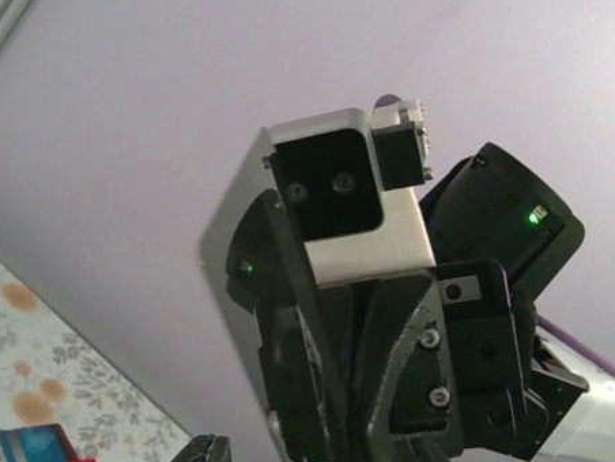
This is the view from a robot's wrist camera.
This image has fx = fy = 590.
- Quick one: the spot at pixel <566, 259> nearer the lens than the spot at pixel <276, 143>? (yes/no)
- no
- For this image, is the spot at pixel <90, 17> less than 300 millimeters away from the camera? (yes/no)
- no
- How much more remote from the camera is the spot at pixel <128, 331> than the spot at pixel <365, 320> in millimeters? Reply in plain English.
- The distance from the camera to the spot at pixel <128, 331> exceeds that to the spot at pixel <365, 320> by 591 millimeters.
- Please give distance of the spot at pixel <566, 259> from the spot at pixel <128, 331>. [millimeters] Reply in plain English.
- The distance separating the spot at pixel <566, 259> and the spot at pixel <128, 331> is roughly 621 millimeters.
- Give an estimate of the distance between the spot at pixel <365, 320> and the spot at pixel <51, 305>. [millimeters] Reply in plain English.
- Between the spot at pixel <365, 320> and the spot at pixel <51, 305>, the distance is 707 millimeters.
